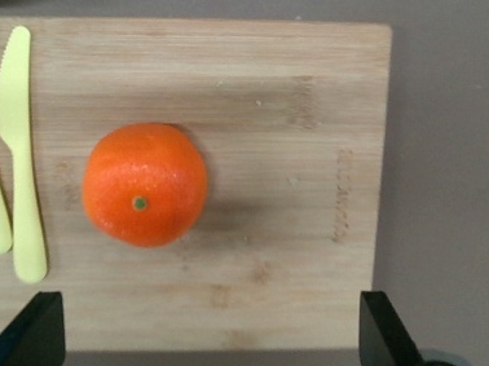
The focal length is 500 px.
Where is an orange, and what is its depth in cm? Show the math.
Location: (145, 184)
Edges: (83, 185), (208, 185)
Span in the image = 208 - 83 = 125 px
True span ≈ 7.3 cm
Depth = focal length * true span / span in the image = 500 * 7.3 / 125 = 29.2 cm
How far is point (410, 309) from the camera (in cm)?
38.1
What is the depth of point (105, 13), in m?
0.33
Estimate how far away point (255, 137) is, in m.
0.34
